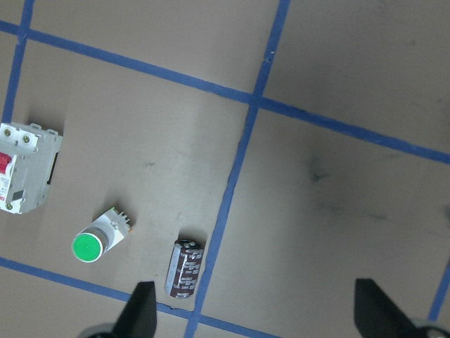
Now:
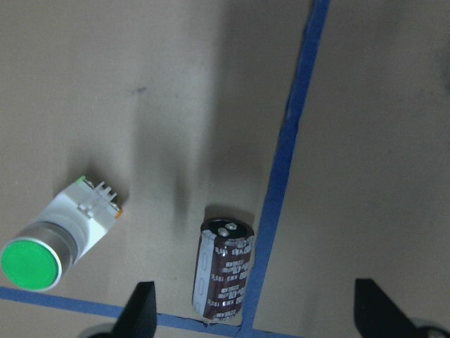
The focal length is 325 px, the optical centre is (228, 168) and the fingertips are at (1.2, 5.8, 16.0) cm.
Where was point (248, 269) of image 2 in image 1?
[199, 270]
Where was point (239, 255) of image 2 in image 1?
[193, 259]
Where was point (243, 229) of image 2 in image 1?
[198, 246]
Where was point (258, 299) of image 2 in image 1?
[205, 294]
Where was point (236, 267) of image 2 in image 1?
[191, 265]
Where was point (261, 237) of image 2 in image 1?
[209, 254]
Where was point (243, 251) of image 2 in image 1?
[196, 256]
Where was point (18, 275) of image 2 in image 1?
[80, 251]
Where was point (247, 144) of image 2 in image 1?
[205, 198]
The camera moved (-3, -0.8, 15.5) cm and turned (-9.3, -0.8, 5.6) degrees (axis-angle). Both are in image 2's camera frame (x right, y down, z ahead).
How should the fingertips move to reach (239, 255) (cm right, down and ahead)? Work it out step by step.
Same point in image 1: (193, 259)
Lens distortion: small
With the camera's turn undone = (193, 259) rotated by (9.3, 0.8, -5.6) degrees = (205, 207)
Parallax in y = 207 - 255 = -48 px
Pixels from centre = 207 - 168 = 39 px
Depth = (focal length * move down - pixels from centre * move ahead) / parallax = (325 * (-0.8) - 39 * 15.5) / (-48) = (-260 - 604.5) / (-48) = -864.5 / (-48) = 18.0 cm
Right of the camera = (x - centre x) * depth / focal length = (239 - 228) * 18.0 / 325 = 0.6 cm
Down from the camera = (y - centre y) * depth / focal length = (255 - 168) * 18.0 / 325 = 4.8 cm
From the fingertips = (right, down, depth) - fingertips = (0.6, 4.8, 18.0) - (1.2, 5.8, 16.0) = (-0.6, -1.0, 2.0) cm
Is that point where the fingertips would close? no
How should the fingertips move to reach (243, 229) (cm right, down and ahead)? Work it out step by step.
Same point in image 1: (198, 246)
Lens distortion: small
With the camera's turn undone = (198, 246) rotated by (9.3, 0.8, -5.6) degrees = (208, 194)
Parallax in x = 208 - 243 = -35 px
Pixels from centre = 208 - 228 = -20 px
Depth = (focal length * move right - pixels from centre * move ahead) / parallax = (325 * (-3) - (-20) * 15.5) / (-35) = (-975 - (-310)) / (-35) = -665 / (-35) = 19.0 cm
Right of the camera = (x - centre x) * depth / focal length = (243 - 228) * 19.0 / 325 = 0.9 cm
Down from the camera = (y - centre y) * depth / focal length = (229 - 168) * 19.0 / 325 = 3.6 cm
From the fingertips = (right, down, depth) - fingertips = (0.9, 3.6, 19.0) - (1.2, 5.8, 16.0) = (-0.3, -2.2, 3.0) cm
Is that point where the fingertips would close? no
